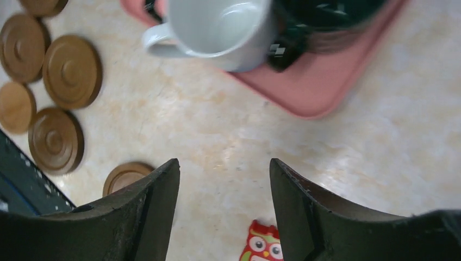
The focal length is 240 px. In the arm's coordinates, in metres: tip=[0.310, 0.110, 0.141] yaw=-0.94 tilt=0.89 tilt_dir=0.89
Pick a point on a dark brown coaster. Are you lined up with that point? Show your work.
Dark brown coaster: pixel (56, 144)
Spot straight below the gripper: (259, 147)
Offset right in the image ≈ -0.321 m
Offset up in the image ≈ -0.003 m
Image right, in the arm's axes = (cos(yaw), sin(yaw)) = (cos(-0.94), sin(-0.94)) = (0.590, -0.808)
Image up, in the arm's axes = (-sin(yaw), cos(yaw)) = (0.808, 0.590)
Move = offset right × image right + offset up × image up = -0.321 × (0.590, -0.808) + (-0.003) × (0.808, 0.590) = (-0.192, 0.258) m
Goal = tip + move = (0.310, 0.110) + (-0.192, 0.258) = (0.118, 0.368) m
Distance to move = √((-0.192)² + 0.258²) = 0.322 m
Lined up (within 0.02 m)? 0.322 ≥ 0.02, so no
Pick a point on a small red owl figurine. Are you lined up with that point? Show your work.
Small red owl figurine: pixel (263, 248)
Spot straight below the gripper: (259, 147)
Offset right in the image ≈ 0.007 m
Offset up in the image ≈ -0.111 m
Image right, in the arm's axes = (cos(yaw), sin(yaw)) = (cos(-0.94), sin(-0.94)) = (0.590, -0.808)
Image up, in the arm's axes = (-sin(yaw), cos(yaw)) = (0.808, 0.590)
Move = offset right × image right + offset up × image up = 0.007 × (0.590, -0.808) + (-0.111) × (0.808, 0.590) = (-0.086, -0.071) m
Goal = tip + move = (0.310, 0.110) + (-0.086, -0.071) = (0.224, 0.039) m
Distance to move = √((-0.086)² + (-0.071)²) = 0.112 m
Lined up (within 0.02 m)? 0.112 ≥ 0.02, so no
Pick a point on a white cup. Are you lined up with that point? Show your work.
White cup: pixel (221, 31)
Spot straight below the gripper: (259, 147)
Offset right in the image ≈ -0.040 m
Offset up in the image ≈ 0.131 m
Image right, in the arm's axes = (cos(yaw), sin(yaw)) = (cos(-0.94), sin(-0.94)) = (0.590, -0.808)
Image up, in the arm's axes = (-sin(yaw), cos(yaw)) = (0.808, 0.590)
Move = offset right × image right + offset up × image up = -0.040 × (0.590, -0.808) + 0.131 × (0.808, 0.590) = (0.082, 0.110) m
Goal = tip + move = (0.310, 0.110) + (0.082, 0.110) = (0.392, 0.220) m
Distance to move = √(0.082² + 0.110²) = 0.137 m
Lined up (within 0.02 m)? 0.137 ≥ 0.02, so no
